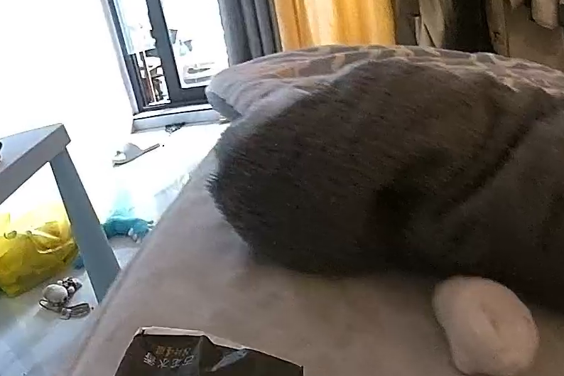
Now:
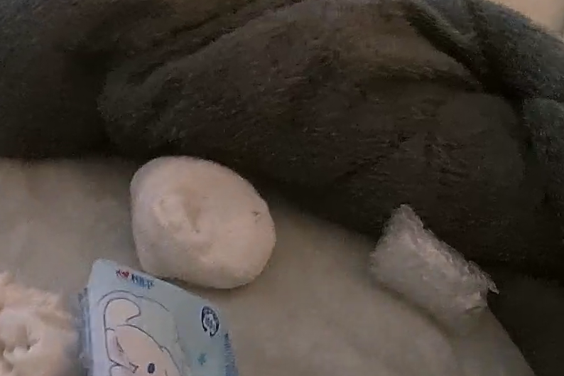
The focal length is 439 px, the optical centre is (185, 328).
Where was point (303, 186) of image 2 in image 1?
[548, 291]
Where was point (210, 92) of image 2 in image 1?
[492, 229]
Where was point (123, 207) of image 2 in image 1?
[430, 319]
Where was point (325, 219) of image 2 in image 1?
[557, 311]
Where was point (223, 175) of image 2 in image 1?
[502, 291]
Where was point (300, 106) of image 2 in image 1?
[548, 235]
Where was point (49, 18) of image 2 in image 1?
[368, 169]
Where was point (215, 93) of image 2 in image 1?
[496, 230]
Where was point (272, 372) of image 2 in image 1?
out of view
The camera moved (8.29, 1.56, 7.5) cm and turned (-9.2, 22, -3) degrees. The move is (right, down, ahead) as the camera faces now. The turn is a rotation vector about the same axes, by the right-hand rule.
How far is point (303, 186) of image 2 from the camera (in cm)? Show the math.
In image 1: (548, 291)
Lens distortion: too large to triangulate
Estimated depth ≈ 19.8 cm
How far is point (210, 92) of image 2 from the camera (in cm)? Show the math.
In image 1: (492, 229)
Lens distortion: too large to triangulate
Estimated depth ≈ 16.8 cm
